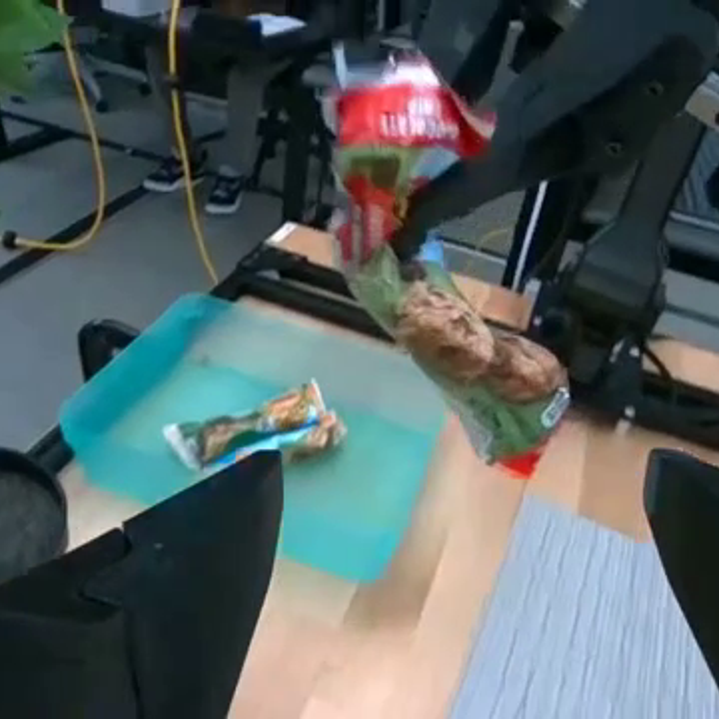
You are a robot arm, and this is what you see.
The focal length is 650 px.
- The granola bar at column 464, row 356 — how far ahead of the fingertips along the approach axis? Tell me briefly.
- 5.9 cm along the approach axis.
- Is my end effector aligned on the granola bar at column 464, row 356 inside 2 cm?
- Yes.
